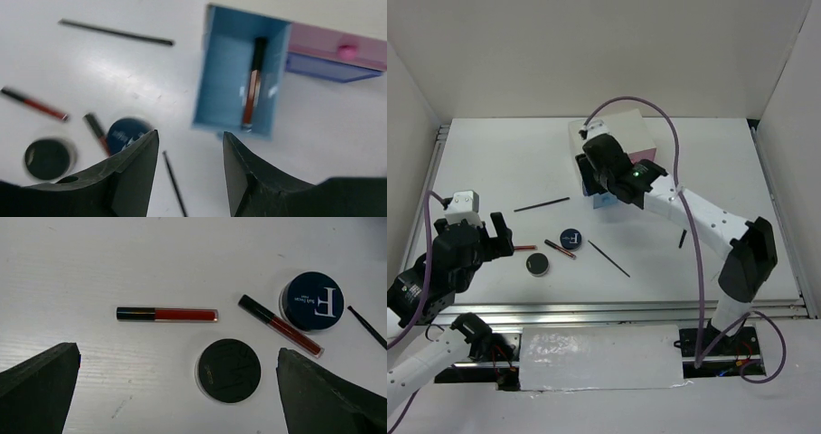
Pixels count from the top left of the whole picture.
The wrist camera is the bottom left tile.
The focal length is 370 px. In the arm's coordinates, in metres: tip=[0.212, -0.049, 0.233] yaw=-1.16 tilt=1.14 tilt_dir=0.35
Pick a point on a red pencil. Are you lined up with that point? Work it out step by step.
Red pencil: at (167, 314)
Where the gripper would land if lowered vertically: (151, 387)
Offset right in the picture ~ 0.013 m
Offset up in the picture ~ 0.074 m
Picture right, in the arm's axes = (cos(yaw), sin(yaw)) = (cos(-1.16), sin(-1.16)) = (0.399, -0.917)
Picture up, in the arm's axes = (-sin(yaw), cos(yaw)) = (0.917, 0.399)
Move = offset right * picture right + offset up * picture up = 0.013 * (0.399, -0.917) + 0.074 * (0.917, 0.399) = (0.073, 0.018) m
Target = tip + move = (0.212, -0.049) + (0.073, 0.018) = (0.285, -0.031) m
Length of the move = sqrt(0.073**2 + 0.018**2) = 0.075 m
Lined up (within 0.02 m)? 0.075 >= 0.02, so no
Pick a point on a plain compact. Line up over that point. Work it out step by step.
Plain compact: at (230, 369)
Where the gripper would land if lowered vertically: (151, 387)
Offset right in the picture ~ 0.073 m
Offset up in the picture ~ 0.017 m
Picture right, in the arm's axes = (cos(yaw), sin(yaw)) = (cos(-1.16), sin(-1.16)) = (0.399, -0.917)
Picture up, in the arm's axes = (-sin(yaw), cos(yaw)) = (0.917, 0.399)
Move = offset right * picture right + offset up * picture up = 0.073 * (0.399, -0.917) + 0.017 * (0.917, 0.399) = (0.045, -0.060) m
Target = tip + move = (0.212, -0.049) + (0.045, -0.060) = (0.257, -0.109) m
Length of the move = sqrt(0.045**2 + (-0.060)**2) = 0.075 m
Lined up already (within 0.02 m)? 0.075 >= 0.02, so no
